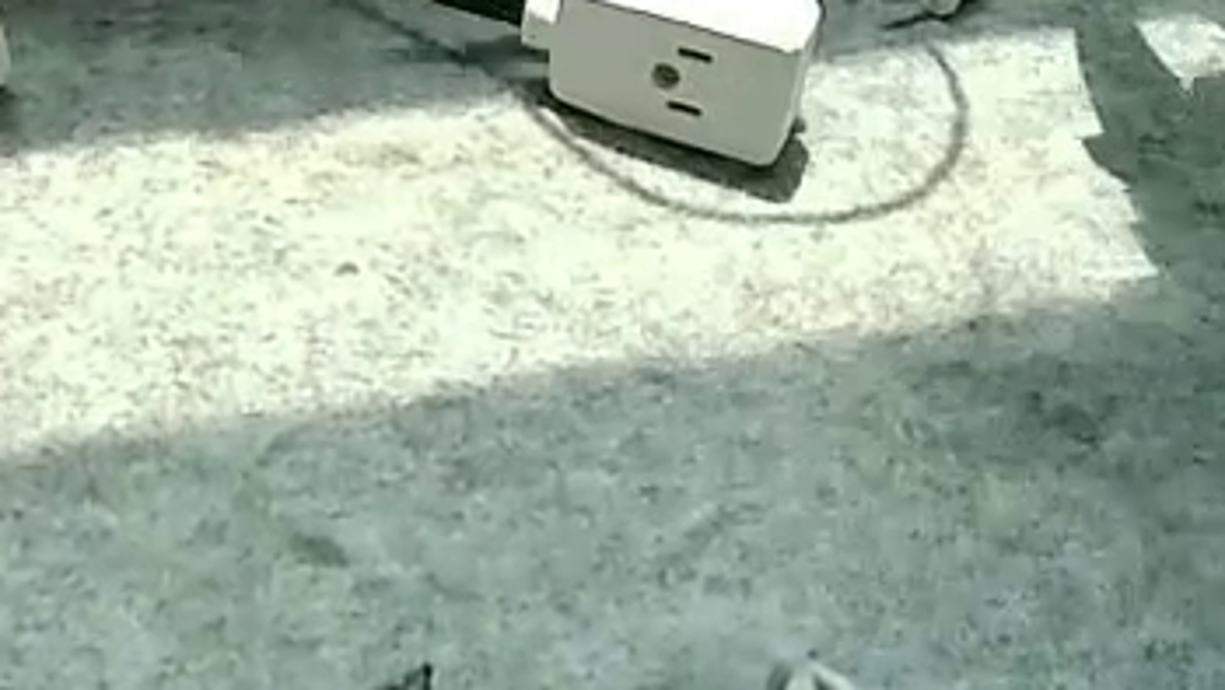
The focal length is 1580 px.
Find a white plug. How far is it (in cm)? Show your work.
Pixel: (680, 50)
Opposite edges: (551, 56), (810, 56)
Apparent size = 810 - 551 = 259 px
True size: about 5.1 cm
Distance = focal length * true size / apparent size = 1580 * 5.1 / 259 = 31.1 cm
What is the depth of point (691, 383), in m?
0.277
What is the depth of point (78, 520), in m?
0.245
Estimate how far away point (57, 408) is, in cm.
25.9
